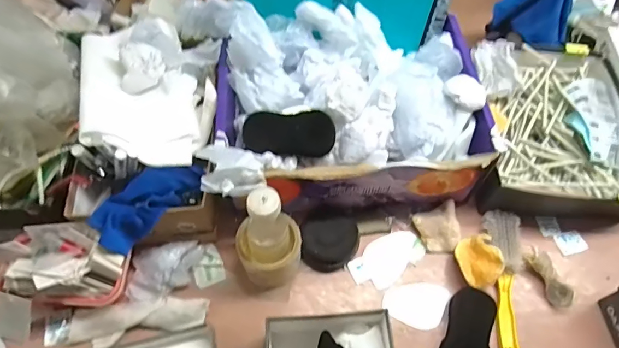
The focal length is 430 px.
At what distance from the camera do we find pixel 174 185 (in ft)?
2.041

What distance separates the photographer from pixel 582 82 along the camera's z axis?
73.4 centimetres

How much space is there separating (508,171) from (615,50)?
1.012ft

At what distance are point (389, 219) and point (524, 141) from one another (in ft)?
0.883

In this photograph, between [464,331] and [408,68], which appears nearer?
[464,331]

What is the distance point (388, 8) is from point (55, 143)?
1.830 ft

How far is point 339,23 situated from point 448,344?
0.501 meters

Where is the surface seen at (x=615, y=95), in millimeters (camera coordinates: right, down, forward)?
(541, -139, 741)

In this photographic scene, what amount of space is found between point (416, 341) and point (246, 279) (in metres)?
0.266

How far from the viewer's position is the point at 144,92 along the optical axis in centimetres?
68.0

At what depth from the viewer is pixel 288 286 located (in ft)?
2.156

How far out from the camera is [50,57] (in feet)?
2.168

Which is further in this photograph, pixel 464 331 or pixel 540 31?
pixel 540 31

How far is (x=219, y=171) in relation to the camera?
0.545 m

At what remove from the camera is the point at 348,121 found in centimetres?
61.7

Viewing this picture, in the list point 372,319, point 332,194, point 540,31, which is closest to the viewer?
point 372,319

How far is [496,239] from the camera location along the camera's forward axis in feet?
2.164

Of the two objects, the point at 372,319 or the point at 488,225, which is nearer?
the point at 372,319

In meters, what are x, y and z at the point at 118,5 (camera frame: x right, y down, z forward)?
(-0.360, -0.319, 0.839)

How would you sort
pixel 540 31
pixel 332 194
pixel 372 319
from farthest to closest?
1. pixel 540 31
2. pixel 332 194
3. pixel 372 319

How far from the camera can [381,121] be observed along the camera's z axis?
0.635m

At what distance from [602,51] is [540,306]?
497mm

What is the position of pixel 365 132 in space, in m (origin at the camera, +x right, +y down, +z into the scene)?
(0.078, -0.057, 0.595)
